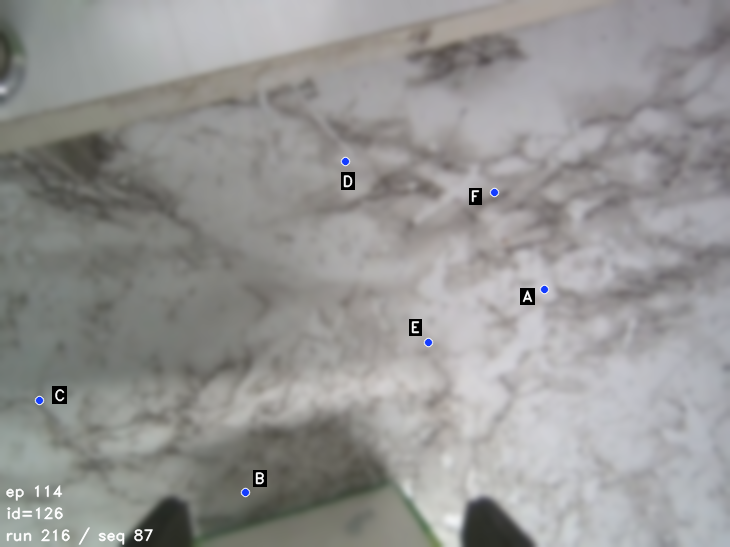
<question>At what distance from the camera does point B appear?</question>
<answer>6.8 in</answer>
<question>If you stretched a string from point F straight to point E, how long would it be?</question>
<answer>3.3 in</answer>
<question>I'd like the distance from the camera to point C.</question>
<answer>6.0 in</answer>
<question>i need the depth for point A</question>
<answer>8.7 in</answer>
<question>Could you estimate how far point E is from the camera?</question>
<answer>7.9 in</answer>
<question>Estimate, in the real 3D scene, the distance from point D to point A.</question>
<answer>4.8 in</answer>
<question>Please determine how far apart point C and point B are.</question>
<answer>3.9 in</answer>
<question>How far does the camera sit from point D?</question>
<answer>7.9 in</answer>
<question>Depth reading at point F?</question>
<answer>8.6 in</answer>
